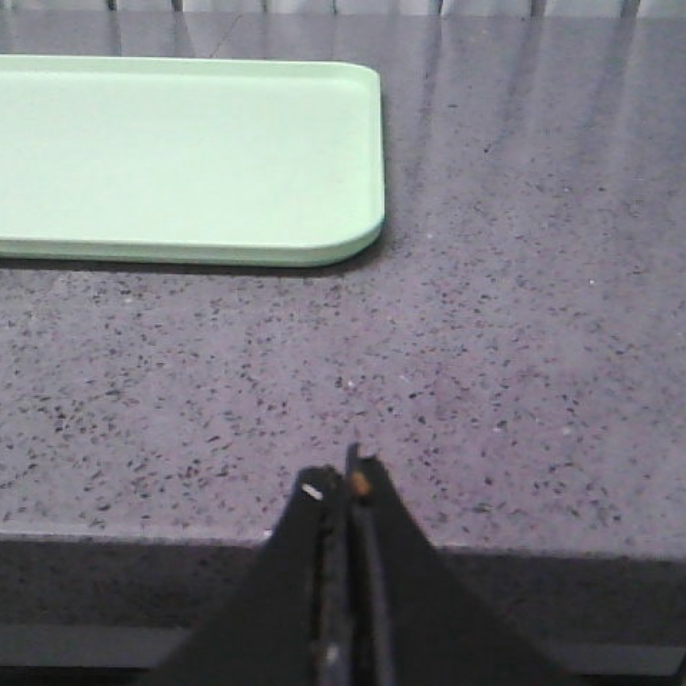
Q1. Estimate how much forward motion is left before the fingertips draw even with the light-green tray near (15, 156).
(a) 27.8 centimetres
(b) 5.7 centimetres
(c) 9.7 centimetres
(d) 16.4 centimetres
A1. a

Q2. Alignment to the light-green tray, two components please: lateral and vertical.
(a) 16.9 centimetres right, 2.4 centimetres down
(b) 16.9 centimetres right, 2.4 centimetres up
(c) 16.9 centimetres left, 2.4 centimetres up
(d) 16.9 centimetres left, 2.4 centimetres down
A2. c

